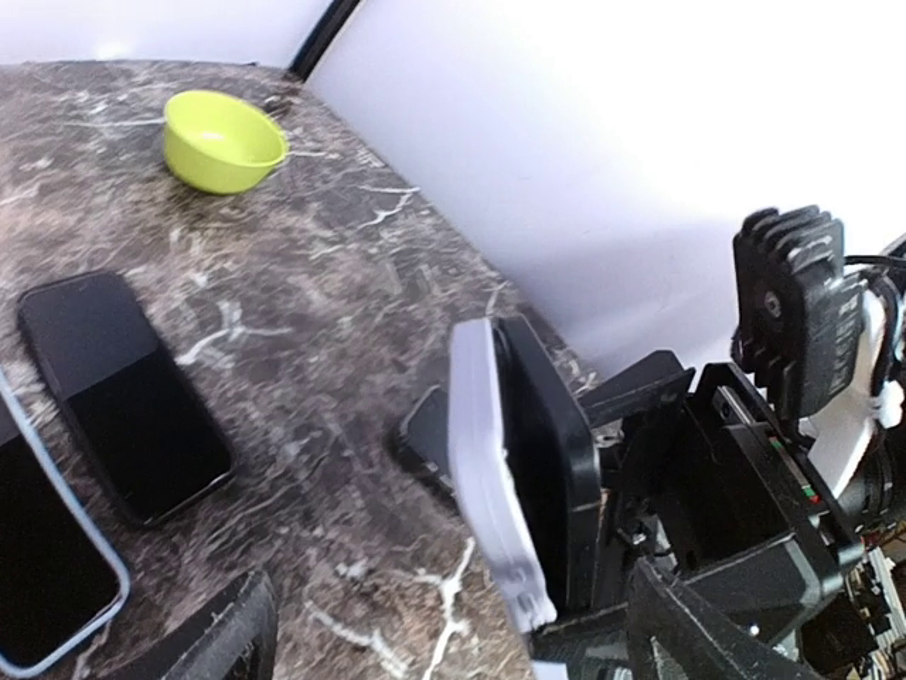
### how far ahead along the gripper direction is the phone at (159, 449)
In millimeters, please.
109 mm forward.

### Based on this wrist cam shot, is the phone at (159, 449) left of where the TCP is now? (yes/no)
yes

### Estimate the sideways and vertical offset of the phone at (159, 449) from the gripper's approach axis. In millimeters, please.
146 mm left and 49 mm down.

